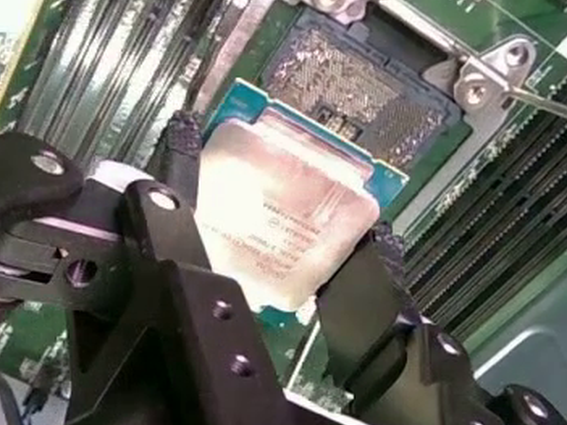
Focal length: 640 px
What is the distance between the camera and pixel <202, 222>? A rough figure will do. about 0.15 meters
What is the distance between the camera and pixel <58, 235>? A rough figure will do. about 0.10 meters
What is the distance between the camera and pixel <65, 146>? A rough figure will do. about 0.18 meters
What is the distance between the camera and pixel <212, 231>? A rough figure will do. about 0.15 meters
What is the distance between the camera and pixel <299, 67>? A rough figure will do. about 0.17 meters
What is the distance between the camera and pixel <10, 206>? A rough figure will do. about 0.09 meters
